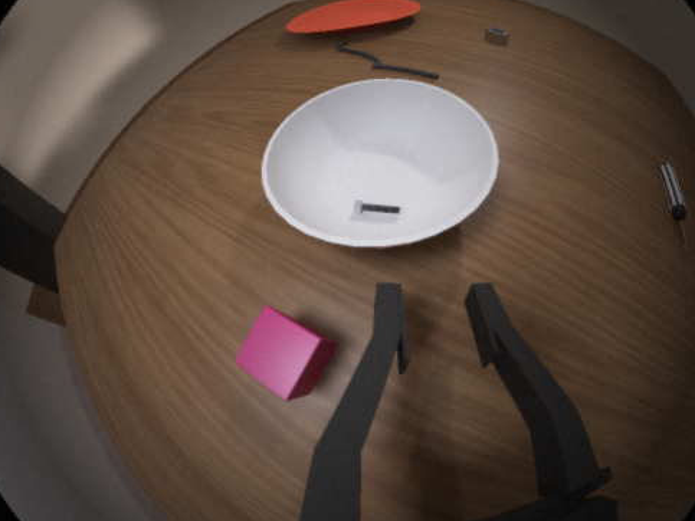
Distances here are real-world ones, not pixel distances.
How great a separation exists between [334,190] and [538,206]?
14.1 cm

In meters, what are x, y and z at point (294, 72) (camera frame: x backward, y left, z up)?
(-0.265, 0.067, 0.234)

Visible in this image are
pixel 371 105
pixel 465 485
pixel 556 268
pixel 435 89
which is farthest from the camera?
pixel 371 105

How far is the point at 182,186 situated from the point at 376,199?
19.7 cm

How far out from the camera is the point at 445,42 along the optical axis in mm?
246

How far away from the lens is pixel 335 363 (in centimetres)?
13.3

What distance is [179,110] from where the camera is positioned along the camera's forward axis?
12.24 inches

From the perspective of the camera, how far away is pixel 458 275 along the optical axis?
5.42 inches

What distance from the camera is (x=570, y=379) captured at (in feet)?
0.327

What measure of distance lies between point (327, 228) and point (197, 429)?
158mm

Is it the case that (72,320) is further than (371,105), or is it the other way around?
(72,320)

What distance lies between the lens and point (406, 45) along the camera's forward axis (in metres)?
0.252

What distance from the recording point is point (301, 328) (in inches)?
4.36

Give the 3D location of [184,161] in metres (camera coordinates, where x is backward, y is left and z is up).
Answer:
(-0.238, 0.180, 0.108)

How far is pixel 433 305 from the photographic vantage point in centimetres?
13.4

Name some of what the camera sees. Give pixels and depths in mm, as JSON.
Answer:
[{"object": "block", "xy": [285, 354], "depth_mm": 108}, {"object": "plate", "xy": [353, 7], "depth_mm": 344}, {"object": "bolt", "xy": [379, 209], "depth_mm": 153}, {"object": "nut", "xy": [495, 36], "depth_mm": 225}, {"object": "bowl", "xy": [380, 163], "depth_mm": 173}]

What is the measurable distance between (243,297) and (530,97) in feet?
1.031
